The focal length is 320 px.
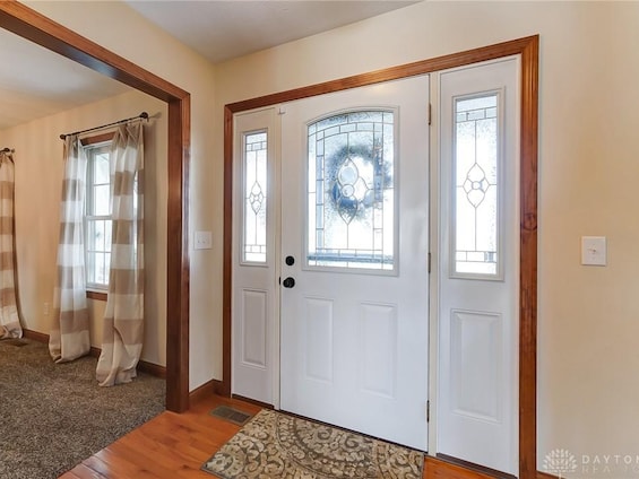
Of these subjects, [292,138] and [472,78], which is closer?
[472,78]

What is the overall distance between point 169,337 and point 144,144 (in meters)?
1.66

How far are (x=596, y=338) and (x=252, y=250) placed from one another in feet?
6.25

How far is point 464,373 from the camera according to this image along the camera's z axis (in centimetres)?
169

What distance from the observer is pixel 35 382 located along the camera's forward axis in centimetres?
245

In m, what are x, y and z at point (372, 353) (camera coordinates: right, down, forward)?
(0.31, 0.66, 1.88)

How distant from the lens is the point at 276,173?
83.5 inches

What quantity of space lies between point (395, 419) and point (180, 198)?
74.3 inches

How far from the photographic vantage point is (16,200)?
3.52 m

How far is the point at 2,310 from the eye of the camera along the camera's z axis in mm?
3434

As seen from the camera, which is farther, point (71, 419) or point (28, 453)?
point (71, 419)

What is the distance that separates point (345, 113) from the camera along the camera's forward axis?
6.38ft

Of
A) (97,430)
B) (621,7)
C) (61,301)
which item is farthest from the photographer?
(61,301)

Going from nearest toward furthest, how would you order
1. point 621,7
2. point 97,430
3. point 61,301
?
point 621,7 → point 97,430 → point 61,301

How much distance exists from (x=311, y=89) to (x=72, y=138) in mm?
2511

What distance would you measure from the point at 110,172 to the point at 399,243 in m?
2.62

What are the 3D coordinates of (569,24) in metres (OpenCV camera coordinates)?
(1.14, -0.98, 1.50)

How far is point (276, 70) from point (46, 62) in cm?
169

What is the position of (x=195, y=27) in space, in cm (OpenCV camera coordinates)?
(-76, -129, 191)

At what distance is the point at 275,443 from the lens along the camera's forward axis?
179 centimetres

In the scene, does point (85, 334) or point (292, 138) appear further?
point (85, 334)

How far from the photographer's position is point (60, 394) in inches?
89.4

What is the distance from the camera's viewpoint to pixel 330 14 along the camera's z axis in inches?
71.9
